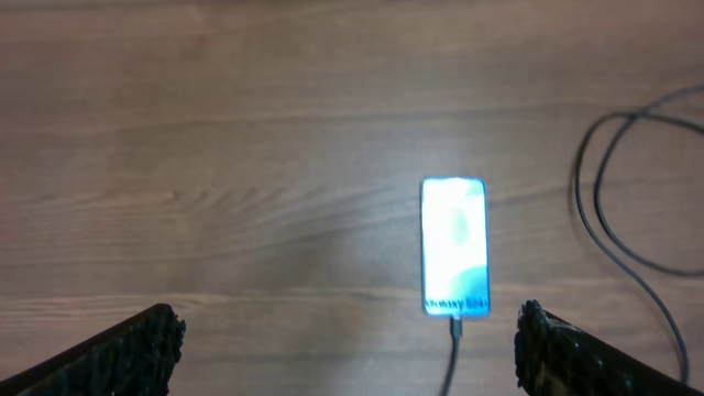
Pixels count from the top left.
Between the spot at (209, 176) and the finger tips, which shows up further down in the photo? the finger tips
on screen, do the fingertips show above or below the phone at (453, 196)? below
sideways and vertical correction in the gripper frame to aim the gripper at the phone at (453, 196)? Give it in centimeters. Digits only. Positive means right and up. [+11.8, -11.0]
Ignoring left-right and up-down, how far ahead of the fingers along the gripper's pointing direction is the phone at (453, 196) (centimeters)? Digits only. 30.8
